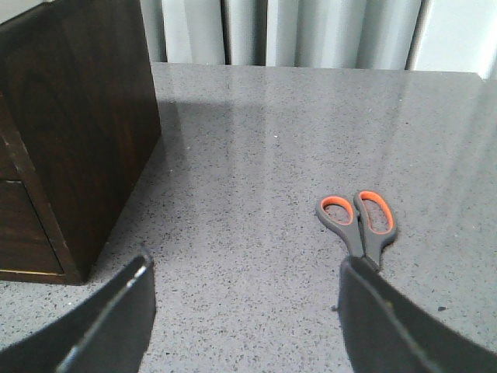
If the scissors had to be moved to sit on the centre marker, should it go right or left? left
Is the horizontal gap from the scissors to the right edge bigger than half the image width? no
